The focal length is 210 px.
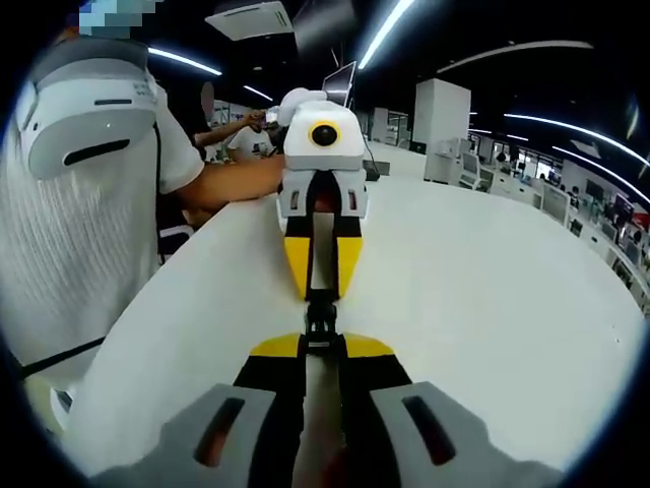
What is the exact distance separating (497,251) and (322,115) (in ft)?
0.991

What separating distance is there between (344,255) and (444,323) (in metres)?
0.101

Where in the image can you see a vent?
[249, 17]

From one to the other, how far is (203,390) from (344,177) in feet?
0.731

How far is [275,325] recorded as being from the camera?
0.474ft

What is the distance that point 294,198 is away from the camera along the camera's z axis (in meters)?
0.205

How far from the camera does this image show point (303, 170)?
21.9 cm

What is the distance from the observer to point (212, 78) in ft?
11.036

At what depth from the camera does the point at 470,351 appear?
117 mm

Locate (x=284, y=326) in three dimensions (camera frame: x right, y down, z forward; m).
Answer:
(-0.028, 0.059, 0.144)

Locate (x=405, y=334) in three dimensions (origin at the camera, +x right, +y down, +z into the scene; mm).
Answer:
(59, 66, 138)

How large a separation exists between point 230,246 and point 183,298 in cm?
9.5

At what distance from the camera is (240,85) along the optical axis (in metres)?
4.134

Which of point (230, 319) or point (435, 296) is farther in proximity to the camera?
point (435, 296)

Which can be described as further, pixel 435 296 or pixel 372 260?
pixel 372 260

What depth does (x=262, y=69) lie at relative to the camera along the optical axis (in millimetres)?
3682

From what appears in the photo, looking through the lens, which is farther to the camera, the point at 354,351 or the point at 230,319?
the point at 230,319

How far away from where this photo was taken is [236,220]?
1.011 feet
